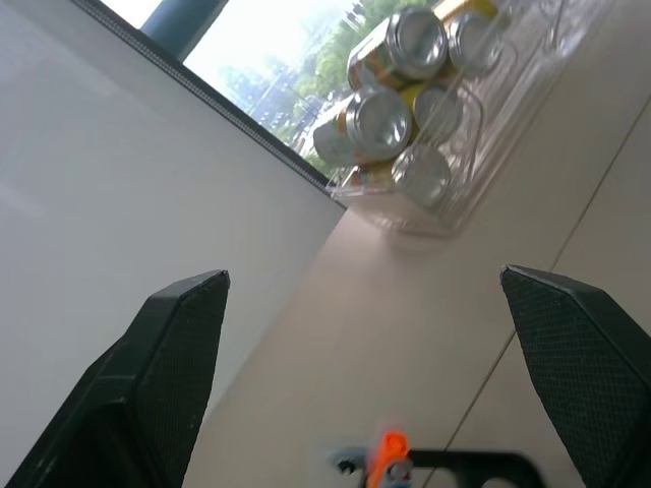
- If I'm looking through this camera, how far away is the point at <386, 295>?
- Depth: 36.8 cm.
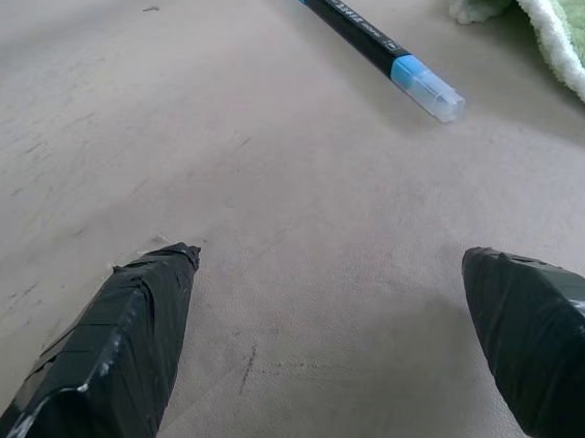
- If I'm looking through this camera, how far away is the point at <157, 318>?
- Depth: 7.6 cm.
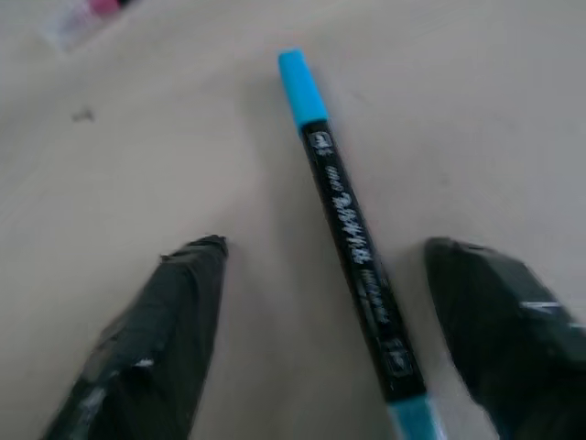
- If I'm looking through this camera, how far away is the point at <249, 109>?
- Depth: 12.0 cm.
